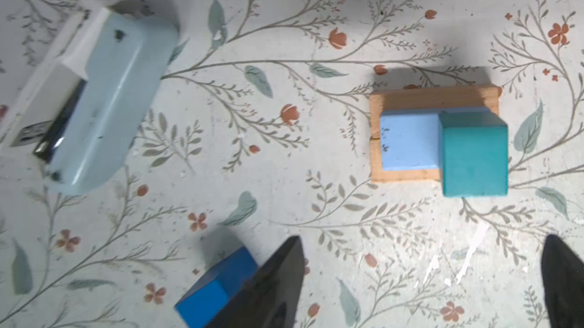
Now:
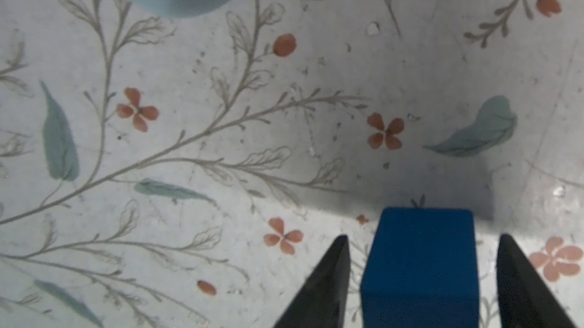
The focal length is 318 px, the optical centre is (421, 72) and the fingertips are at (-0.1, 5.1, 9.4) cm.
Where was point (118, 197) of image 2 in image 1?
[56, 296]
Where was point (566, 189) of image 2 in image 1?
[289, 228]
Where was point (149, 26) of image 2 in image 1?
[73, 196]
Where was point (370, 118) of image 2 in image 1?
[189, 216]
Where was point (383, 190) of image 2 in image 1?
[203, 252]
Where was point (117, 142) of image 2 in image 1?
[56, 262]
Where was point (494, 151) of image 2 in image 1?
[251, 218]
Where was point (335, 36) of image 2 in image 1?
[165, 180]
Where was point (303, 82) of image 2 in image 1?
[154, 205]
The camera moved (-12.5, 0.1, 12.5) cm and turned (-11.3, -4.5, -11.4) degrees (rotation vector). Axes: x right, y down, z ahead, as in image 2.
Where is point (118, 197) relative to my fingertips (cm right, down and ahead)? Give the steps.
Match in image 1: (56, 296)
Lens distortion: small, but non-square pixels can throw off triangulation
Depth by eye ≈ 11.5 cm
Right of the camera ≈ -11.0 cm
Down from the camera ≈ 4.2 cm
Offset = (right, down, depth) - fingertips = (-11.0, 4.2, 11.5) - (-0.1, 5.1, 9.4) = (-10.9, -0.9, 2.1) cm
Is that point where the fingertips would close? no
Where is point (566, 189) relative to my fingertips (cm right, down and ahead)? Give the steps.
Match in image 1: (289, 228)
Lens distortion: small
With the camera's turn undone = (289, 228) rotated by (11.3, 4.5, 11.4) degrees = (305, 130)
Parallax in x = 305 - 566 = -261 px
Pixels from centre = 305 - 421 = -116 px
Depth = (focal length · move right - pixels from centre · move ahead) / parallax = (318 · (-12.5) - (-116) · 12.5) / (-261) = (-3975 - (-1450)) / (-261) = -2525 / (-261) = 9.7 cm
Right of the camera ≈ 4.4 cm
Down from the camera ≈ 3.3 cm
Offset = (right, down, depth) - fingertips = (4.4, 3.3, 9.7) - (-0.1, 5.1, 9.4) = (4.5, -1.8, 0.3) cm
Is that point where the fingertips would close? maybe
